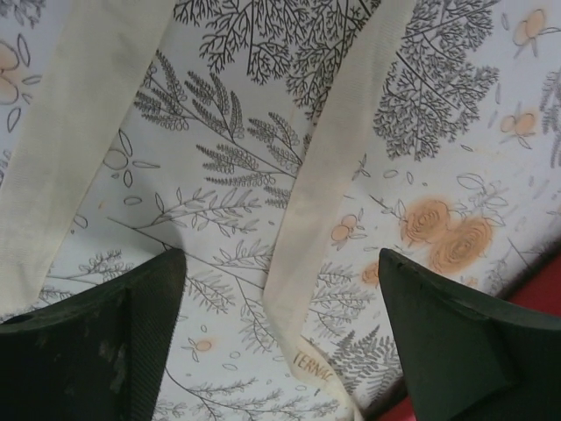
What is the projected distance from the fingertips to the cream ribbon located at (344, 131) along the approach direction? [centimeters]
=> 3.6 cm
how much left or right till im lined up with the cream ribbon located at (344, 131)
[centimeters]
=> right 2.6 cm
